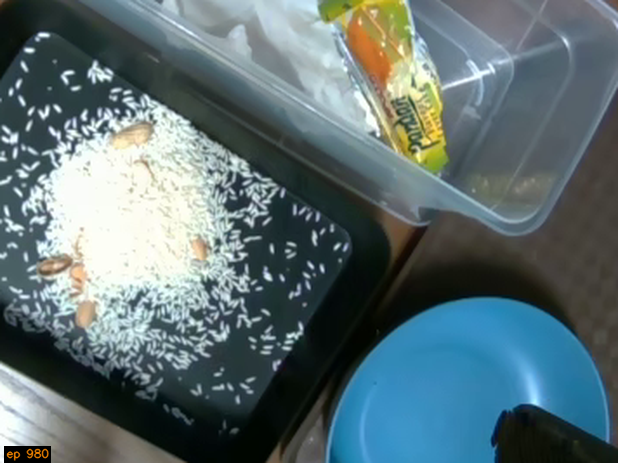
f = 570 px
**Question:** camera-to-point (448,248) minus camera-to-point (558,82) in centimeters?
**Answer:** 5.9 cm

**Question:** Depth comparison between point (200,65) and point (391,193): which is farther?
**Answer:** point (391,193)

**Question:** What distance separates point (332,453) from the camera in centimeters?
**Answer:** 38.8 cm

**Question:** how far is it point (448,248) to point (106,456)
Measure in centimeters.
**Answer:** 27.5 cm

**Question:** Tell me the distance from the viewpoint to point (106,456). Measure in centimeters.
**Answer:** 35.3 cm

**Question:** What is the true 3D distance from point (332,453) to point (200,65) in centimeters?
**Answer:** 26.8 cm

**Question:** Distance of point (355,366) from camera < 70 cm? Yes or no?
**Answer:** yes

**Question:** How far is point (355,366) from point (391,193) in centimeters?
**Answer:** 12.0 cm

